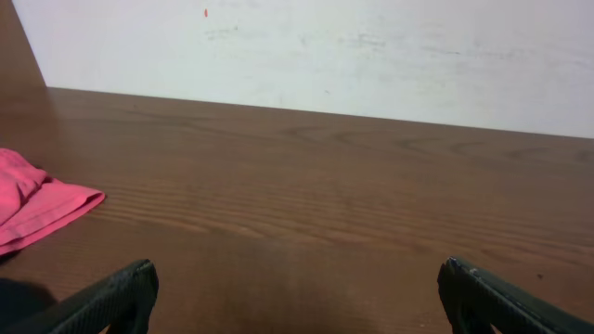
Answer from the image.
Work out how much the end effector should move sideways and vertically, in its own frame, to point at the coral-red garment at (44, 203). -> 28.0 centimetres left; 10.8 centimetres down
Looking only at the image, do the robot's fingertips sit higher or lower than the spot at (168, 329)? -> higher
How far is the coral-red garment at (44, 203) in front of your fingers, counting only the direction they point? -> about 20.4 centimetres
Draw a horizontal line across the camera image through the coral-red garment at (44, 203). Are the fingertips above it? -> no
